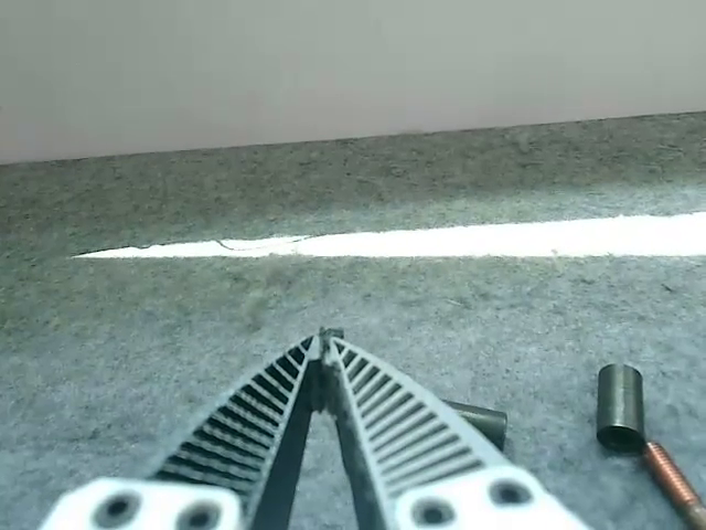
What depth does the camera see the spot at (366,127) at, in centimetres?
44.4 centimetres, roughly.
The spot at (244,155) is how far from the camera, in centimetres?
About 44.1 centimetres.
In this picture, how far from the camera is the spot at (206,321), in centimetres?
About 28.7 centimetres from the camera.
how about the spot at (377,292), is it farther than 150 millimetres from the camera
yes
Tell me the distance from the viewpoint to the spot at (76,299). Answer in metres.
Estimated at 0.312 metres.
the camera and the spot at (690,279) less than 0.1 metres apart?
no
